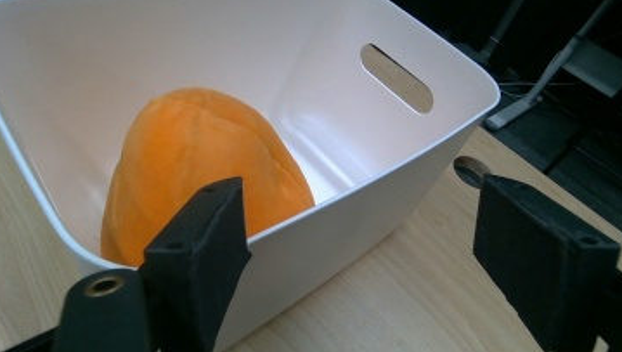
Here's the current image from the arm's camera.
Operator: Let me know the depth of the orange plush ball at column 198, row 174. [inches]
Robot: 6.0 in.
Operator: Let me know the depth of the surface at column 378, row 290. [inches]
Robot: 11.6 in.
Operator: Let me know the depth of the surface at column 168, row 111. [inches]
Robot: 6.3 in.
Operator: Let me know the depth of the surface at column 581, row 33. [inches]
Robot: 58.1 in.
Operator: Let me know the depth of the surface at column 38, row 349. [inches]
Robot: 2.4 in.
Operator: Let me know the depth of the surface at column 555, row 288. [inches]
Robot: 2.7 in.
